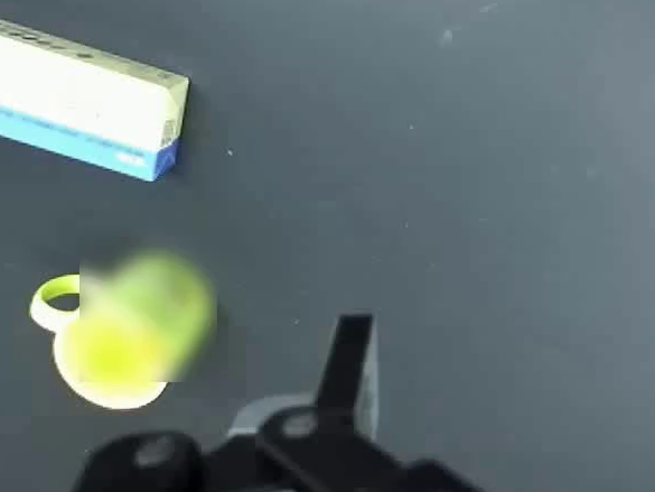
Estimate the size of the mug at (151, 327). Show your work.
Physical size ≈ 13.0 cm
Edge pixels: (53, 354), (215, 310)
Size in pixels = √((215 - 53)² + (354 - 310)²) = 168 px
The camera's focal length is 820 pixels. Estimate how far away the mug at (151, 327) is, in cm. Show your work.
Depth = focal length × physical size / size in pixels = 820 × 13.0 / 168 = 63.5 cm
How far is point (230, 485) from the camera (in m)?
0.11
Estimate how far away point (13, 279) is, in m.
0.70
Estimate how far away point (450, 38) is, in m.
0.60
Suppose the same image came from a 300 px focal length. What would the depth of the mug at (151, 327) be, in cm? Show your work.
Depth = focal length × physical size / size in pixels = 300 × 13.0 / 168 = 23.2 cm
